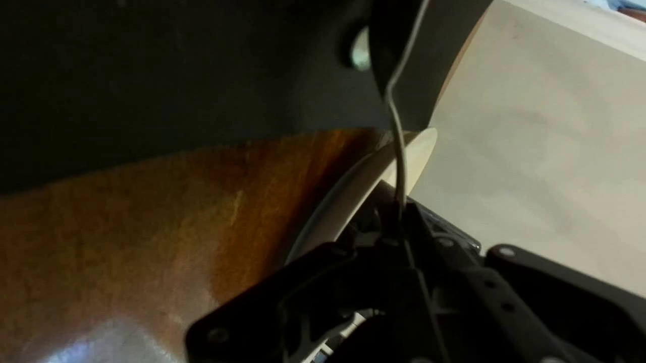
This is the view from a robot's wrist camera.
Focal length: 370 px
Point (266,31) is 0 mm above the table.
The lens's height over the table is 70 mm.
